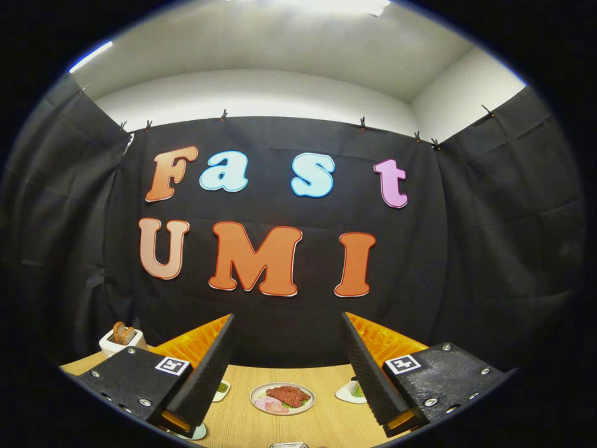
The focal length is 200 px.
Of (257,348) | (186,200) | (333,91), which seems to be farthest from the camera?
(333,91)

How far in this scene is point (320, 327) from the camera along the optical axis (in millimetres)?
731

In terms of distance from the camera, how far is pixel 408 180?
3.008 ft

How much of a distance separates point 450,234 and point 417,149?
1.943 feet

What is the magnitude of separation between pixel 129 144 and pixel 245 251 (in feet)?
3.888

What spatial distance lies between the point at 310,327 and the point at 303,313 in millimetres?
81

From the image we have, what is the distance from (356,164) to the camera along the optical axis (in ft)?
2.944

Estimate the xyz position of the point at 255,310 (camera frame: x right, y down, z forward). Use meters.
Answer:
(-0.167, 0.390, 0.728)

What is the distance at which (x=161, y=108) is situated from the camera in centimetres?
116.8

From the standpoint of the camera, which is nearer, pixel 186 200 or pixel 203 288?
pixel 203 288

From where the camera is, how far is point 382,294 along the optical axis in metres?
0.778

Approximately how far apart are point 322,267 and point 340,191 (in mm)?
370

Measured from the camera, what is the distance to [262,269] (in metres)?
0.760

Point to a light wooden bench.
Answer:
(254, 423)

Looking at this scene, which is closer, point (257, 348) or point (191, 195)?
point (257, 348)

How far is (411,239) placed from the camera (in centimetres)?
84.3

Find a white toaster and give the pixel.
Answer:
(122, 340)

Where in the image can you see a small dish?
(222, 389)

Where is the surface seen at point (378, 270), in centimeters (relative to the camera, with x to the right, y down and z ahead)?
(33.9, 22.4, 79.5)

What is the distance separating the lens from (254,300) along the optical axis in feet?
2.414
